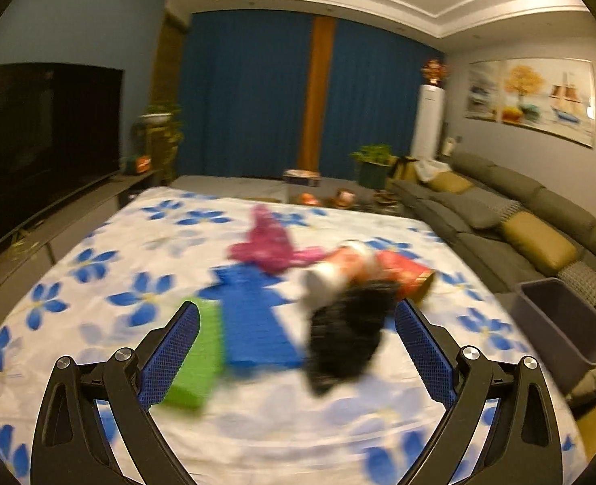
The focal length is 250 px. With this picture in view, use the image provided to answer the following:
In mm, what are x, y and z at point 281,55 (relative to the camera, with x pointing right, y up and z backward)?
(-205, 2322, -2421)

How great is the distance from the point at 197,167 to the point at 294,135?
1.36 m

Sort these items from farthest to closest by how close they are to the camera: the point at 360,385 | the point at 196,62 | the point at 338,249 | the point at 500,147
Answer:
the point at 196,62 > the point at 500,147 > the point at 338,249 > the point at 360,385

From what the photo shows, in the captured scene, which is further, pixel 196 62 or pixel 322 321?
pixel 196 62

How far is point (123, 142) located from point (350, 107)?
2.64 meters

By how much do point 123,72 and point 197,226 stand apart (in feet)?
5.73

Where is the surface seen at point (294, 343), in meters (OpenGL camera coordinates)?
(-0.003, -0.097, -0.224)

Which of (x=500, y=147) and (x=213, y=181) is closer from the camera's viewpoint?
(x=500, y=147)

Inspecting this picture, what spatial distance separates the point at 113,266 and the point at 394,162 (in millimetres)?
2698

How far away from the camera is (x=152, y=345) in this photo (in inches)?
2.78

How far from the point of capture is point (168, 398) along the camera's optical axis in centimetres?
14.9

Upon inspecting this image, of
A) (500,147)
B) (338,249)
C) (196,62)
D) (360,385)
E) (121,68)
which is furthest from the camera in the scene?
(196,62)

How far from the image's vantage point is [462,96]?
2192 mm

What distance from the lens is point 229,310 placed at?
23.6 cm

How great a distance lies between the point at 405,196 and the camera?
2.10 meters

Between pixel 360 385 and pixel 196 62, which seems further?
pixel 196 62

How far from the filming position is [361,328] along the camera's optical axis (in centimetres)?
20.7

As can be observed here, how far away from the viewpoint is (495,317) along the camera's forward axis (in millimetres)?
283

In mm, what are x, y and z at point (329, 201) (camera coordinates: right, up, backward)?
(171, 223, -1312)

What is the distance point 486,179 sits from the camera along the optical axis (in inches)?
71.16

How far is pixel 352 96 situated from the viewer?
2.72 meters

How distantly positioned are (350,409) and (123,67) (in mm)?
2409

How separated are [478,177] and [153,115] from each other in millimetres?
3078
